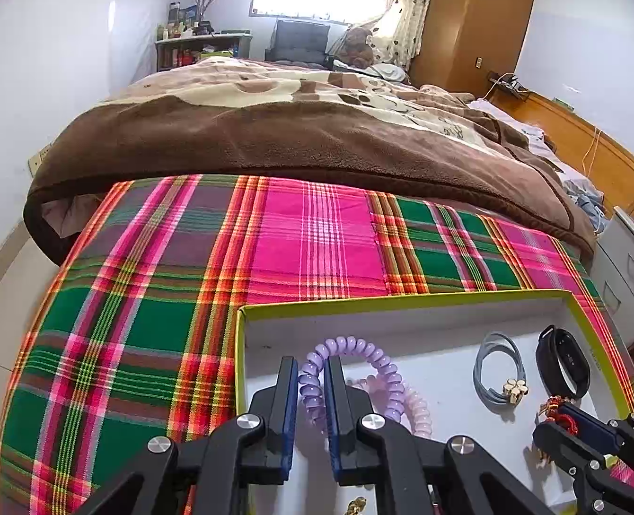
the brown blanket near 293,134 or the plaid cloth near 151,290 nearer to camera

The plaid cloth

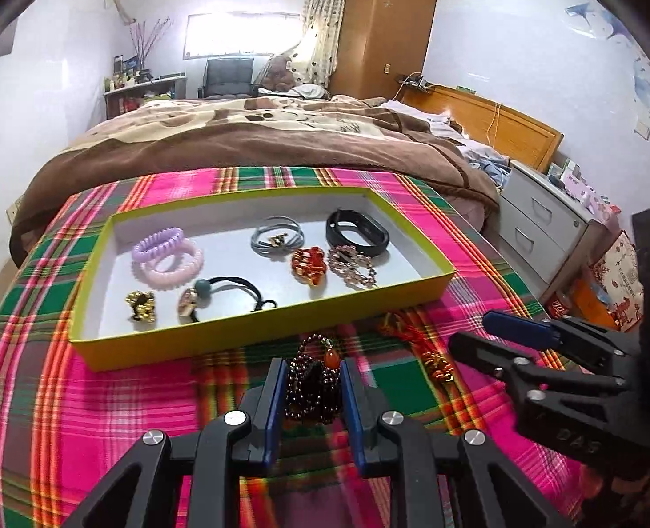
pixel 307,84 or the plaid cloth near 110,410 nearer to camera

The plaid cloth near 110,410

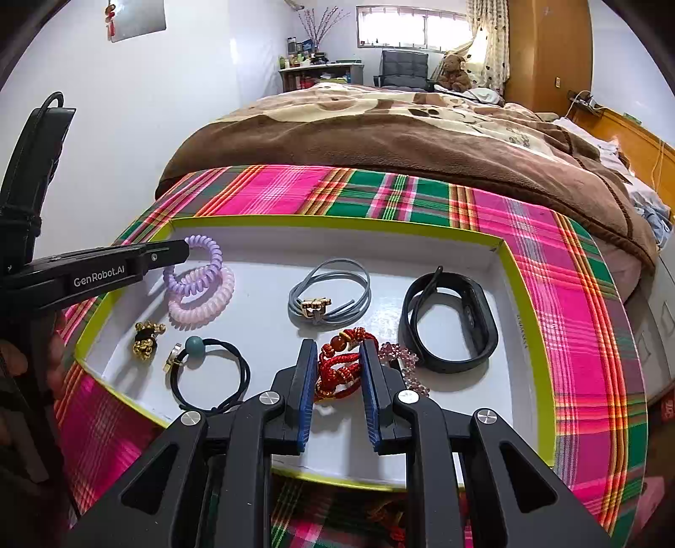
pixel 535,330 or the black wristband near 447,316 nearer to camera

Pixel 535,330

